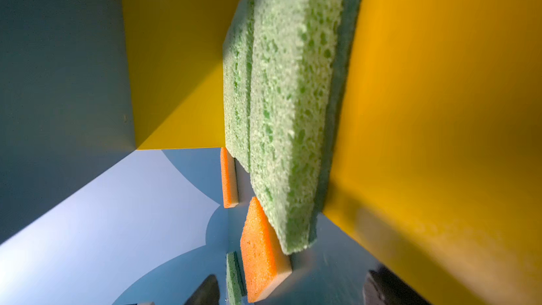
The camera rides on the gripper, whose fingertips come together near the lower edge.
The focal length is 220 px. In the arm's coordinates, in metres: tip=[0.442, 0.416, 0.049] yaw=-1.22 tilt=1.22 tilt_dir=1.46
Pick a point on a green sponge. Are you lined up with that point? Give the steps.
Green sponge: pixel (306, 9)
Spot straight below the gripper: (351, 269)
Gap right in the picture ≈ 0.023 m (measured in the arm's xy plane; from this camera angle, the point appears left of the landing spot)
Gap up in the picture ≈ 0.096 m
Picture right, in the arm's axes = (cos(yaw), sin(yaw)) = (cos(-1.22), sin(-1.22)) = (0.344, -0.939)
Picture up, in the arm's axes = (-sin(yaw), cos(yaw)) = (0.939, 0.344)
Move = gap right × picture right + gap up × picture up = 0.023 × (0.344, -0.939) + 0.096 × (0.939, 0.344) = (0.098, 0.011) m
New position = tip + move = (0.442, 0.416) + (0.098, 0.011) = (0.540, 0.427) m
Distance to move = √(0.098² + 0.011²) = 0.099 m
Lined up (within 0.02 m)? 0.099 ≥ 0.02, so no
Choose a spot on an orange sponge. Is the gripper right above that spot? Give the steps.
Orange sponge: pixel (267, 263)
Spot straight below the gripper: (351, 269)
Gap right in the picture ≈ -0.085 m
Gap up in the picture ≈ -0.032 m (measured in the arm's xy plane; from this camera angle, the point appears above the landing spot)
Picture right, in the arm's axes = (cos(yaw), sin(yaw)) = (cos(-1.22), sin(-1.22)) = (0.344, -0.939)
Picture up, in the arm's axes = (-sin(yaw), cos(yaw)) = (0.939, 0.344)
Move = gap right × picture right + gap up × picture up = -0.085 × (0.344, -0.939) + (-0.032) × (0.939, 0.344) = (-0.059, 0.069) m
New position = tip + move = (0.442, 0.416) + (-0.059, 0.069) = (0.383, 0.485) m
Distance to move = √((-0.059)² + 0.069²) = 0.091 m
Lined up (within 0.02 m)? 0.091 ≥ 0.02, so no
